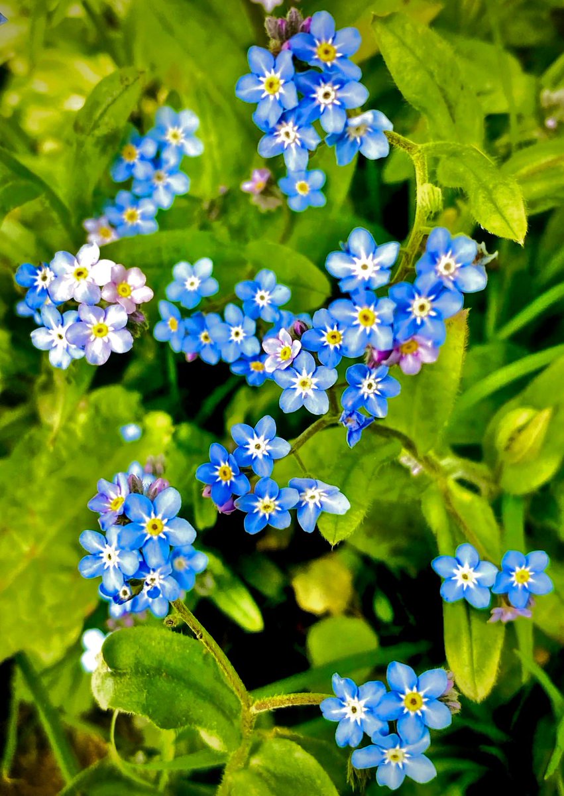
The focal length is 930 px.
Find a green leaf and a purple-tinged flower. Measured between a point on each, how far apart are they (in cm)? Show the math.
Green leaf: pixel (167, 684), depth ≈ 10.9 cm
Purple-tinged flower: pixel (101, 331), depth ≈ 10.8 cm
Difference in the image plane ≈ 4.2 cm
Depth difference = 10.9 - 10.8 = 0.1 cm
Total distance = √(difference in the image plane² + depth difference²) = √(4.2² + 0.1²) = 4.2 cm
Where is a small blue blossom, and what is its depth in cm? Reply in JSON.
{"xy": [396, 759], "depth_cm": 10.2}
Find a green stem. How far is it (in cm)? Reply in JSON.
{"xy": [48, 719], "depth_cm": 12.5}
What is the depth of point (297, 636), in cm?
13.5
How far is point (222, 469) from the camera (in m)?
0.105
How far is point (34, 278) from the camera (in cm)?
11.5
